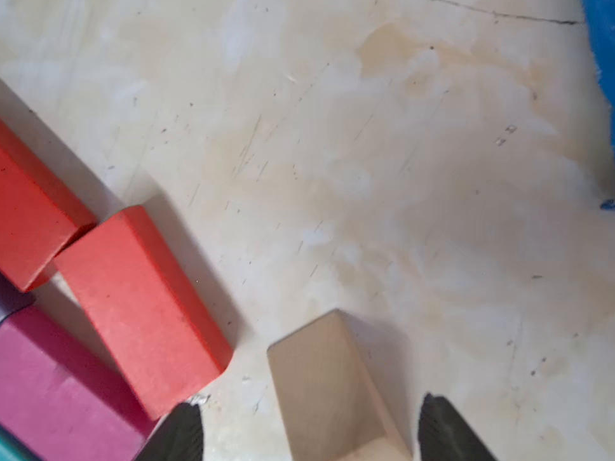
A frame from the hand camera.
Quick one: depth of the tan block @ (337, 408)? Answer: 14 centimeters
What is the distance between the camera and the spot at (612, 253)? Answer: 15 centimeters
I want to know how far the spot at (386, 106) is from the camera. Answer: 15 centimeters
